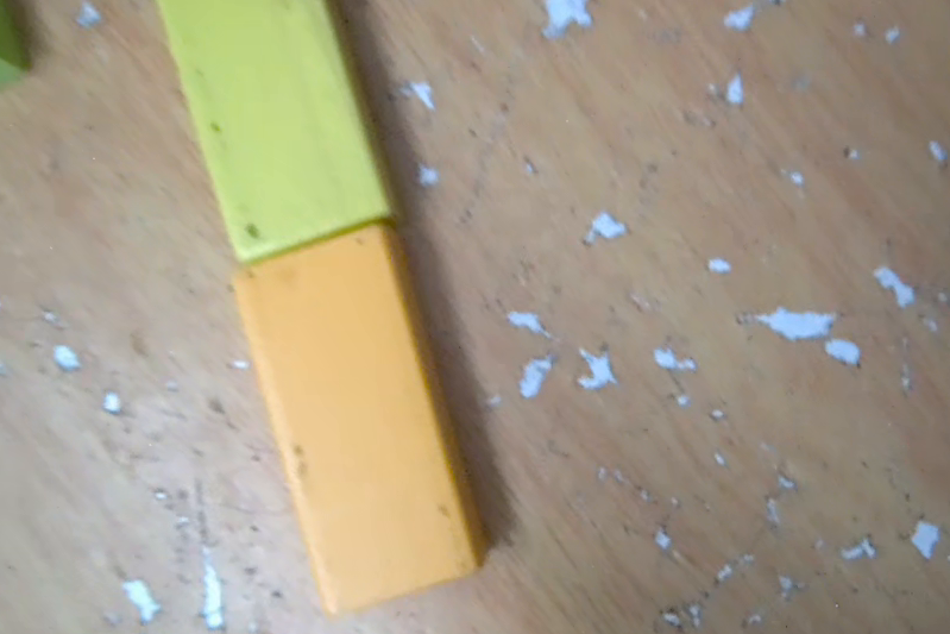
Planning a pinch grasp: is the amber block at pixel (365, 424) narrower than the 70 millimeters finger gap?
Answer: yes
